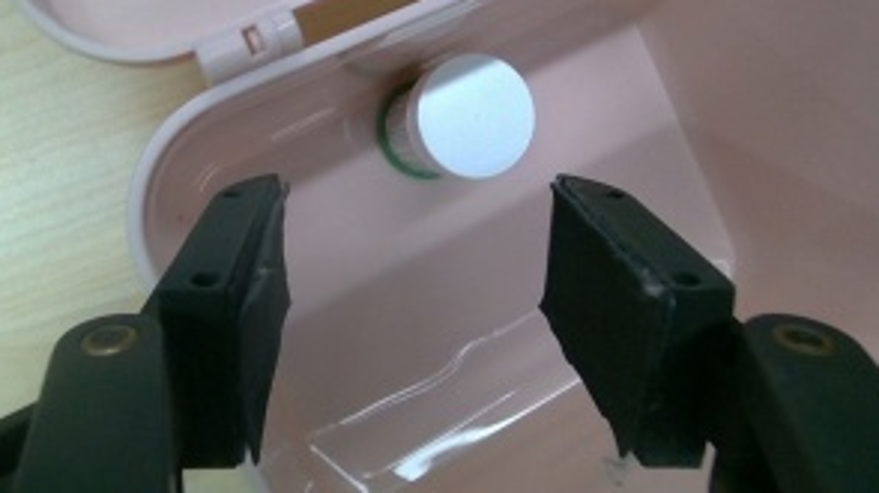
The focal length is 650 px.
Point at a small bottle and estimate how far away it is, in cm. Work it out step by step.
Location: (461, 118)
Edge pixels: (457, 55), (457, 177)
Size in pixels = 177 − 55 = 122 px
Real size ≈ 3.9 cm
Distance from the camera = focal length × real size / size in pixels = 650 × 3.9 / 122 = 20.8 cm
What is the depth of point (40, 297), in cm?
23.1
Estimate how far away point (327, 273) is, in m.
0.250
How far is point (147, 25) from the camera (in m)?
0.135
